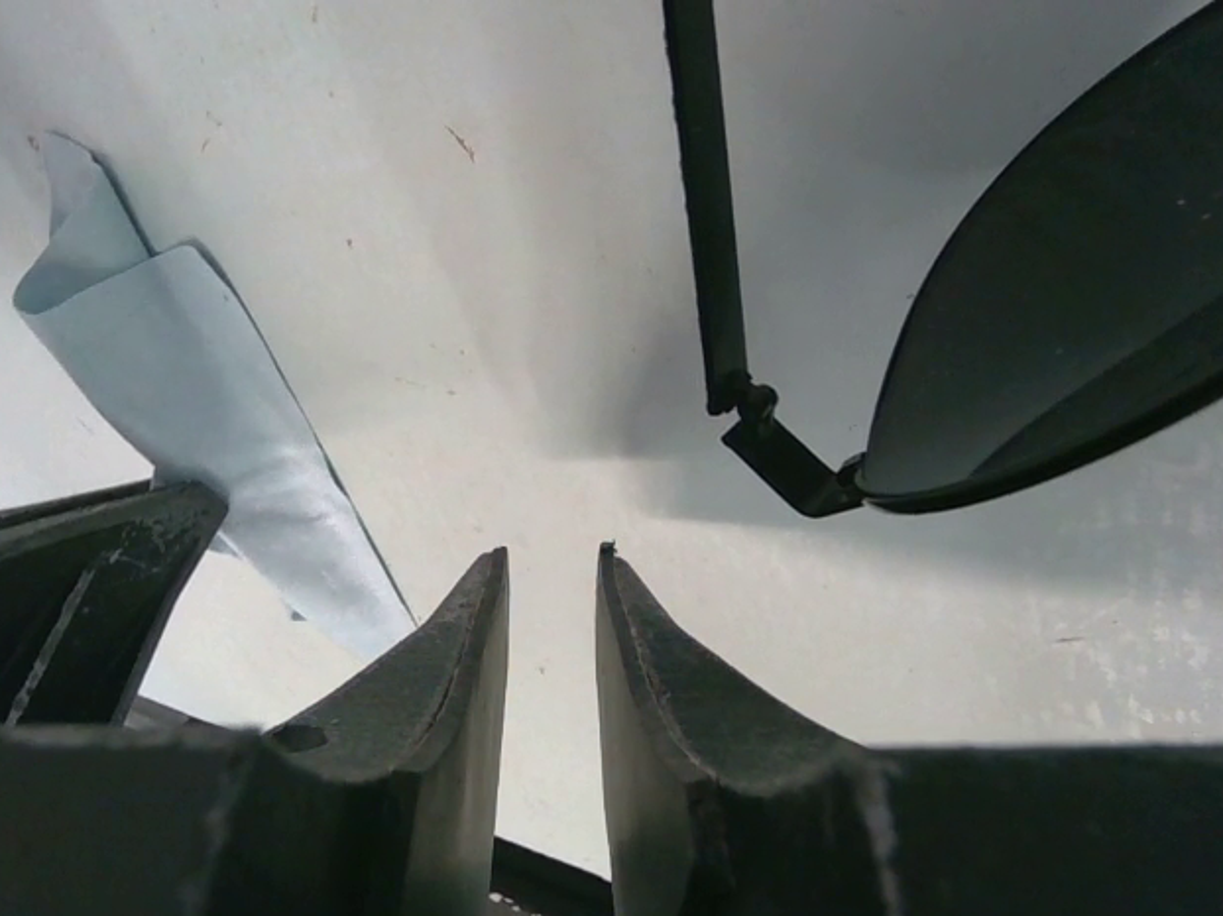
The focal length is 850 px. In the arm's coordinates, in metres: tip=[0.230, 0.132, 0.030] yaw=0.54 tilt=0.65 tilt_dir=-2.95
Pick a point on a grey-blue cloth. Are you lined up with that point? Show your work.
Grey-blue cloth: at (138, 319)
Going straight down, the gripper lands at: (614, 504)
Offset right in the image ~ -0.127 m
Offset up in the image ~ 0.006 m
Image right, in the arm's axes = (cos(yaw), sin(yaw)) = (cos(0.54), sin(0.54)) = (0.858, 0.514)
Image up, in the arm's axes = (-sin(yaw), cos(yaw)) = (-0.514, 0.858)
Move = offset right * image right + offset up * image up = -0.127 * (0.858, 0.514) + 0.006 * (-0.514, 0.858) = (-0.112, -0.060) m
Target = tip + move = (0.230, 0.132) + (-0.112, -0.060) = (0.118, 0.072) m
Length of the move = sqrt((-0.112)**2 + (-0.060)**2) = 0.127 m
Lined up (within 0.02 m)? 0.127 >= 0.02, so no
